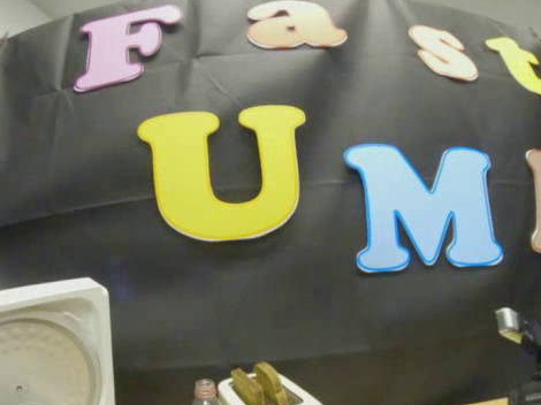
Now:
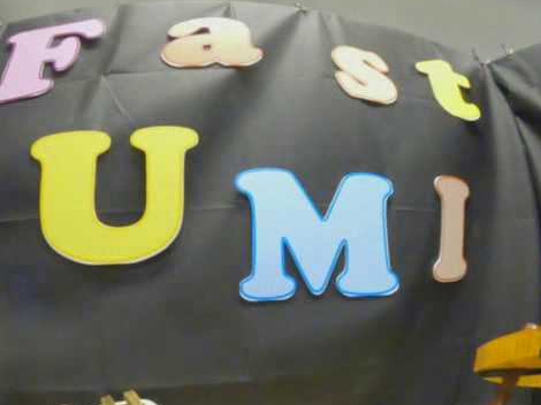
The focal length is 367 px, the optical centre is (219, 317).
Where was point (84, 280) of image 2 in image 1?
[204, 257]
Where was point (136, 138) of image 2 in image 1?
[244, 117]
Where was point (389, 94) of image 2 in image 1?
[471, 72]
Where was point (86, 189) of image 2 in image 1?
[201, 168]
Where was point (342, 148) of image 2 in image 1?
[438, 124]
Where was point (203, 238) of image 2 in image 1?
[318, 213]
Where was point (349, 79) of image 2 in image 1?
[432, 58]
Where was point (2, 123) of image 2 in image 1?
[95, 109]
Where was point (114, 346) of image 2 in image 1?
[239, 321]
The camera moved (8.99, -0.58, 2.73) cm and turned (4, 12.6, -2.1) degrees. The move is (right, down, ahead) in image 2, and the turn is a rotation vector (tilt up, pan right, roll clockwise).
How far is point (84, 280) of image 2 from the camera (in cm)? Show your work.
Same point in image 1: (204, 257)
Lens distortion: too large to triangulate
Depth by eye ≈ 70.7 cm
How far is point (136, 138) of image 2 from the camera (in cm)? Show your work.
Same point in image 1: (244, 117)
Lens distortion: too large to triangulate
Depth by eye ≈ 67.4 cm
